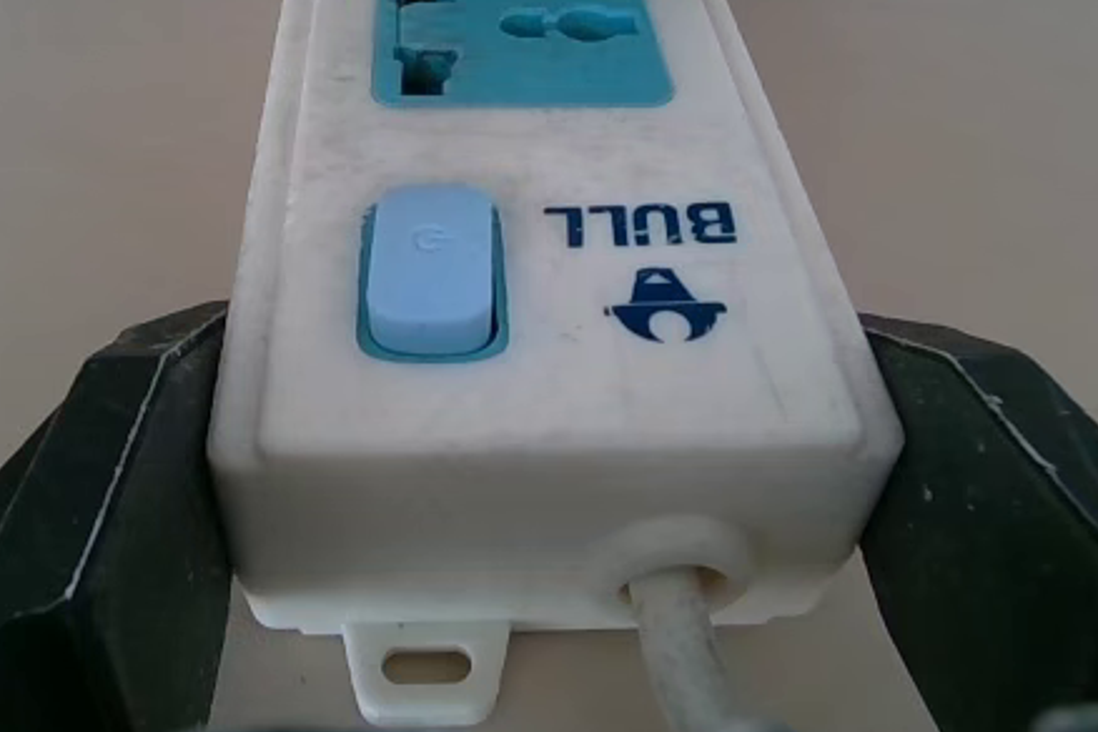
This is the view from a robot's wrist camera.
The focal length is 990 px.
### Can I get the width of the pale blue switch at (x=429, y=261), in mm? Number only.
10

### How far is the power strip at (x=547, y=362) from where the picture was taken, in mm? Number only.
80

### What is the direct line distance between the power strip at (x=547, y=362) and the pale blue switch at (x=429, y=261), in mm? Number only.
13

